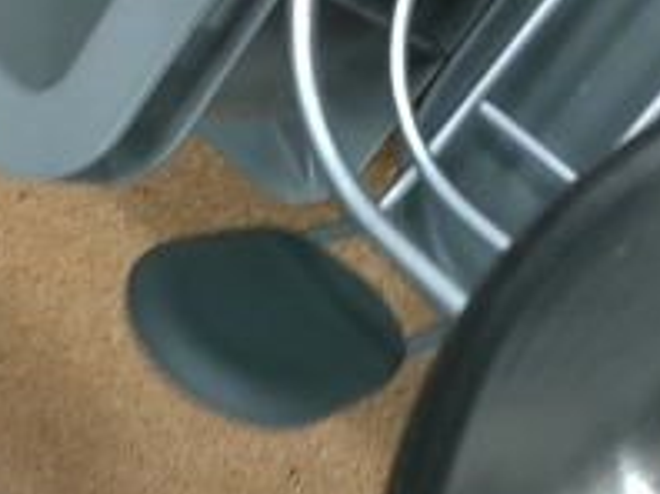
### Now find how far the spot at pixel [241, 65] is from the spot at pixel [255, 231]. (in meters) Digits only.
0.036

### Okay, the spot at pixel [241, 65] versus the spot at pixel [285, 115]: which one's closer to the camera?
spot at pixel [241, 65]

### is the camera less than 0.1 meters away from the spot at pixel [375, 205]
no

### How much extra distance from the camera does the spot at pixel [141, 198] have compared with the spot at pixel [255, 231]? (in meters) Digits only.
0.183

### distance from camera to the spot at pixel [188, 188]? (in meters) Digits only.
0.354

